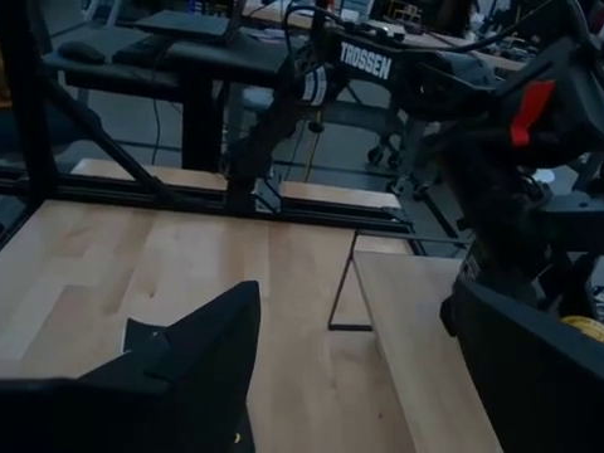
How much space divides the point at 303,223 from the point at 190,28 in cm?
73.6

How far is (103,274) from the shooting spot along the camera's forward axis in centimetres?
64.3

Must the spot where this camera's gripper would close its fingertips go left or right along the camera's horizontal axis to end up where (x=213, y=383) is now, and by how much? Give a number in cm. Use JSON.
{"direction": "left", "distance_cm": 3.1}

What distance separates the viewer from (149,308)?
60.0 centimetres

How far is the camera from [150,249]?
0.714m

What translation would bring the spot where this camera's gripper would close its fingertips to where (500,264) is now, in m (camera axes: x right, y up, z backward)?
(0.143, -0.011, -0.210)

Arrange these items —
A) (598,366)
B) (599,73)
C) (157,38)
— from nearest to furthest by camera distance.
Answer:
(598,366) < (599,73) < (157,38)

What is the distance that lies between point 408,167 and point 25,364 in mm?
2676

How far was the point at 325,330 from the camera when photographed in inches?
24.34

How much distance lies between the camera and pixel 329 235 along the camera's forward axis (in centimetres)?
84.0

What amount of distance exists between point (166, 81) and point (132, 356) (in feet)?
3.852

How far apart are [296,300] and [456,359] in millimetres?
306

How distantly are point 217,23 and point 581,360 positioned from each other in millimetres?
1448

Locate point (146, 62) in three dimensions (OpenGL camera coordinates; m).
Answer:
(-0.423, 0.447, -1.132)

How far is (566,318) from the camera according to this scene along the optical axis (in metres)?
0.328

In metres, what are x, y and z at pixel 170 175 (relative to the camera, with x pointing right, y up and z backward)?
(-0.292, 0.113, -0.926)

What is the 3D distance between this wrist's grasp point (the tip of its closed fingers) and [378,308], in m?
0.360

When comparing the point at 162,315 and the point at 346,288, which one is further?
the point at 346,288

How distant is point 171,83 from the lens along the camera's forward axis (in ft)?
3.660

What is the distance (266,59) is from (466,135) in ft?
3.059

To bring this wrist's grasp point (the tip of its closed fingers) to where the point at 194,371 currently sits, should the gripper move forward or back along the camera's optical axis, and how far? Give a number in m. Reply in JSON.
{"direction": "back", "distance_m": 0.043}

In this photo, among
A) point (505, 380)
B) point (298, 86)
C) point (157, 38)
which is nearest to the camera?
point (505, 380)

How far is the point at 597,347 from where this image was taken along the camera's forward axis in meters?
0.067

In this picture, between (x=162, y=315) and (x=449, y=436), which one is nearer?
(x=449, y=436)

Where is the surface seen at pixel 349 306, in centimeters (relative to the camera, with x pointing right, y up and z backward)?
(7.8, -13.1, -67.2)

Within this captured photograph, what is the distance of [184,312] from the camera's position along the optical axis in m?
0.604

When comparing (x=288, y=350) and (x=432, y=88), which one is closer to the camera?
(x=432, y=88)
